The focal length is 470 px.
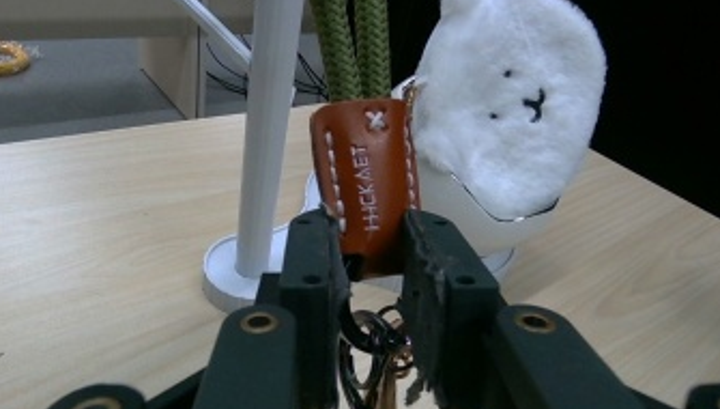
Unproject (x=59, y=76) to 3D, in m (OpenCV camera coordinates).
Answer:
(-1.206, -0.513, 1.799)

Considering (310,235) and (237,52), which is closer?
(310,235)

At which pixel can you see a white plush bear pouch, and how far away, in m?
[516,91], 0.293 m

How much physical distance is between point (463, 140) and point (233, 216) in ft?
0.56

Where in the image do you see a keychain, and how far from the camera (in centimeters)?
(366,177), 9.1 centimeters

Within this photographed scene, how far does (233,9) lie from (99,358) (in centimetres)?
161.6

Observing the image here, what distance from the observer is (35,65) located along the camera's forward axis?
5.996ft

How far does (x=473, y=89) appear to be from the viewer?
277 millimetres

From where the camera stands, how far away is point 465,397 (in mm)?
80

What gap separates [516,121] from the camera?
11.64 inches

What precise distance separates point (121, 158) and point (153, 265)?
129 mm

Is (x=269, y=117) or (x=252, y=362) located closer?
(x=252, y=362)

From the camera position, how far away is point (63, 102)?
1649 millimetres

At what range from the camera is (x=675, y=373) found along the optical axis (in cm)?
30.9

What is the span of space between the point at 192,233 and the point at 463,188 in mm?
180

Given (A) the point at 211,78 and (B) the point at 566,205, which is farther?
(A) the point at 211,78

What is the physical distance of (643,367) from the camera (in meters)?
0.31

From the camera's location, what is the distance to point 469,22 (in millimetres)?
269

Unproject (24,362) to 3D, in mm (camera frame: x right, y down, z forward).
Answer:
(-161, 76, 211)
